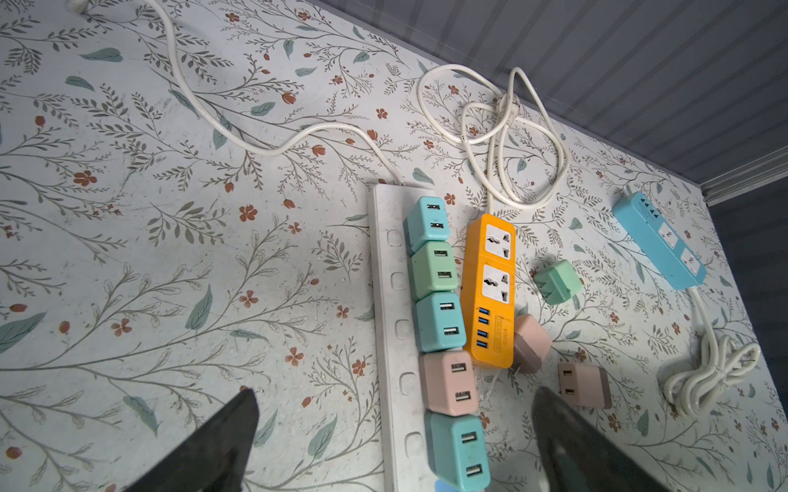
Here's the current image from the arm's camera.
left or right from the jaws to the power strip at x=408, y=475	right
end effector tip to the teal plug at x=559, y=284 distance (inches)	12.4
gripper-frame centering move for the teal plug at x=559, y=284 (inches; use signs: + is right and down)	[8.0, 4.1]
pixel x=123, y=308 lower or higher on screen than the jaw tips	higher
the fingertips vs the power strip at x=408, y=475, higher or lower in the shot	higher
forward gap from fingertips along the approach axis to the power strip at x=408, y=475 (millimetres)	53
